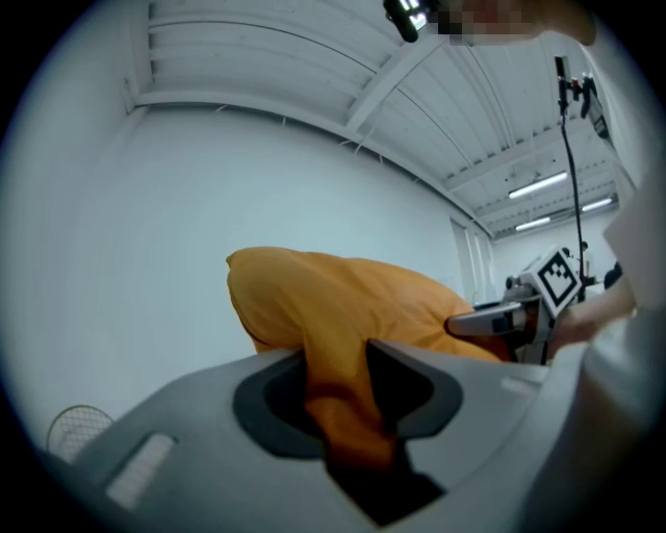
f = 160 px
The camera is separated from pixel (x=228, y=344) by 28.2 inches.
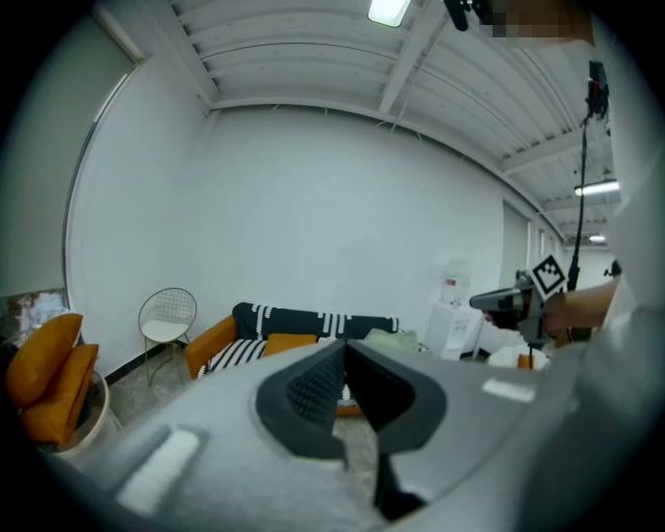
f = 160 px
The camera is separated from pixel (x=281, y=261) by 58.3 inches.
